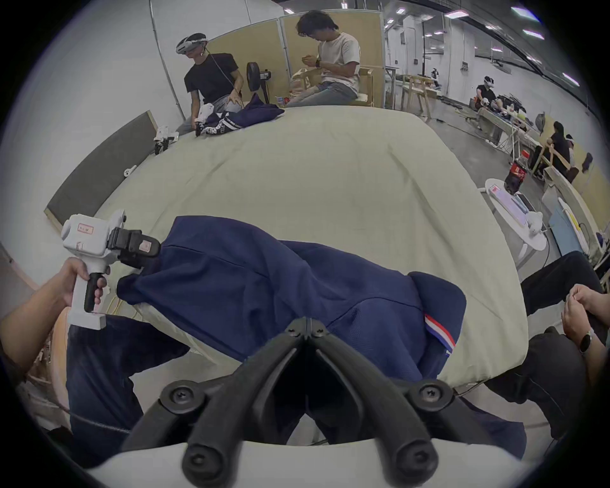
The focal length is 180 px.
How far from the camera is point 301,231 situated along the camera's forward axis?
0.990ft

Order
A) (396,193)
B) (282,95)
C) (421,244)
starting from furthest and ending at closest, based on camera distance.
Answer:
(282,95) → (396,193) → (421,244)

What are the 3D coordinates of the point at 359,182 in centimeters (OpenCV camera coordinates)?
(11.6, -13.1, 36.0)

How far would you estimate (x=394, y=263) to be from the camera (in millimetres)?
245

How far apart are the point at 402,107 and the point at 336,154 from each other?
11.150 feet

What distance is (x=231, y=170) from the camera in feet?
1.537

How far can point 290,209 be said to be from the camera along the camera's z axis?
335mm

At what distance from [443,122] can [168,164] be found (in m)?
3.719

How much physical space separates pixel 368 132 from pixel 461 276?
0.541 m

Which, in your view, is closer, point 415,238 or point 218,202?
point 415,238

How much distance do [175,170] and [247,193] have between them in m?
0.506

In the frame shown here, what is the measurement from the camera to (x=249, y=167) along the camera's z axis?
459 millimetres

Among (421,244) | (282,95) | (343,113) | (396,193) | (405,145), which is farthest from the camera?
(282,95)

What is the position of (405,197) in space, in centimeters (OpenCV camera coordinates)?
(20.1, -9.5, 32.1)

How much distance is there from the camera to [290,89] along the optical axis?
1.383 meters

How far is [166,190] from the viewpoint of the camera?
502 mm

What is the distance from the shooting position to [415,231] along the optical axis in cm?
27.1

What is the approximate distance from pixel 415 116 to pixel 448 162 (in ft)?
1.853

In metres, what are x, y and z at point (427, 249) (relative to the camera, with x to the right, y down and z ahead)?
(0.196, 0.009, 0.248)

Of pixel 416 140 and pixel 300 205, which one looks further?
pixel 416 140

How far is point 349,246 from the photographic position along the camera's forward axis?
0.894 ft

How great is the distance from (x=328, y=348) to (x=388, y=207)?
299mm

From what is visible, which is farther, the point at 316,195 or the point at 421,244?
the point at 316,195
